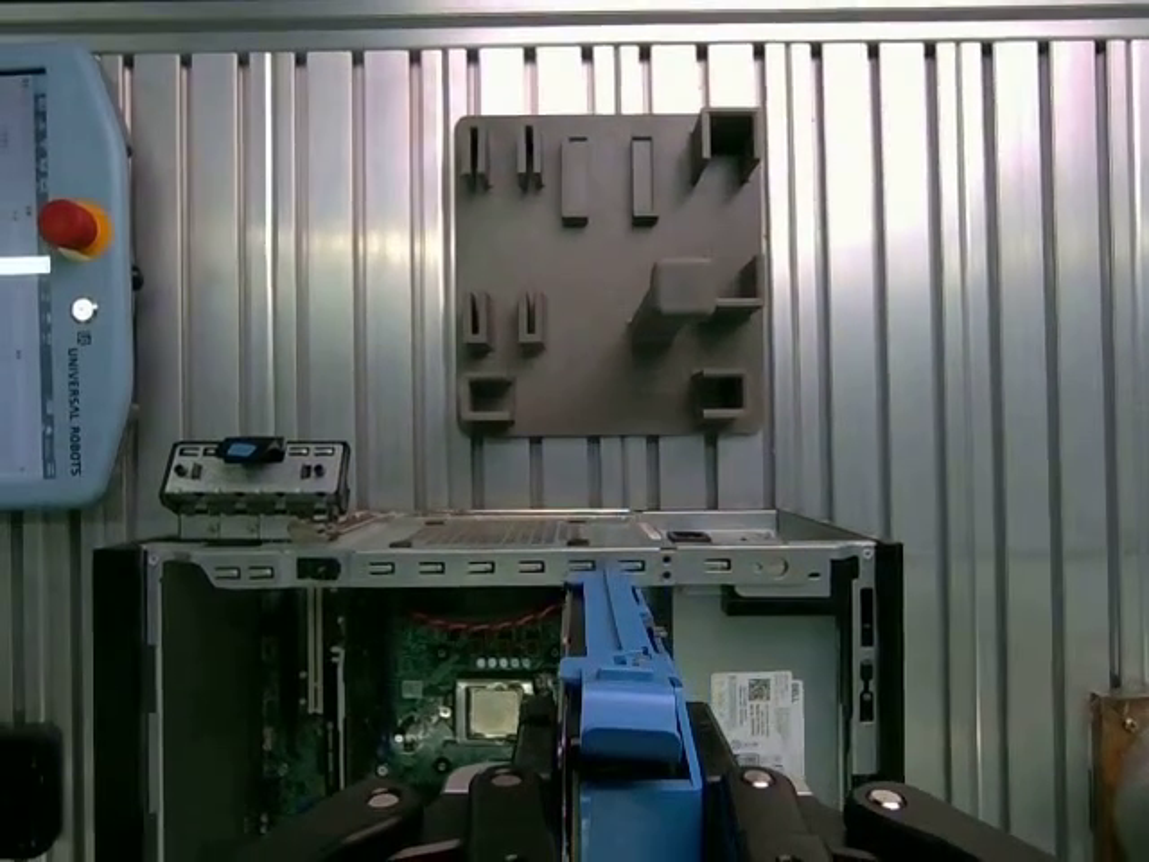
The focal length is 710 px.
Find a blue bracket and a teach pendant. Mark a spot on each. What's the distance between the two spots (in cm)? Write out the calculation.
Blue bracket: at (620, 690), depth ≈ 12.7 cm
Teach pendant: at (54, 270), depth ≈ 44.2 cm
Offset across the image ≈ 36.8 cm
Depth offset = 44.2 − 12.7 = 31.5 cm
Straight-line distance = √(offset across the image² + depth offset²) = √(36.8² + 31.5²) = 48.4 cm
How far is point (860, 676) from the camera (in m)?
0.317
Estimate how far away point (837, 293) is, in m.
0.489
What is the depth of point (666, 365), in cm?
48.0
